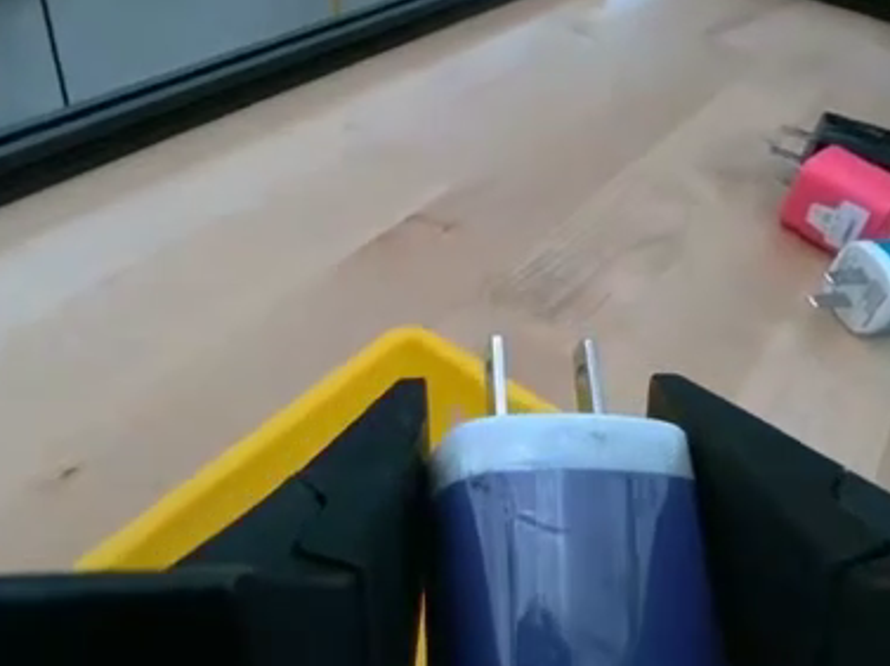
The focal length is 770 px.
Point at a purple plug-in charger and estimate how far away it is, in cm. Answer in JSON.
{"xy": [560, 523], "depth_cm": 7.7}
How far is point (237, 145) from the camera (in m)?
0.339
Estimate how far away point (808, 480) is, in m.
0.073
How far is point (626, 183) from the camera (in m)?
0.349
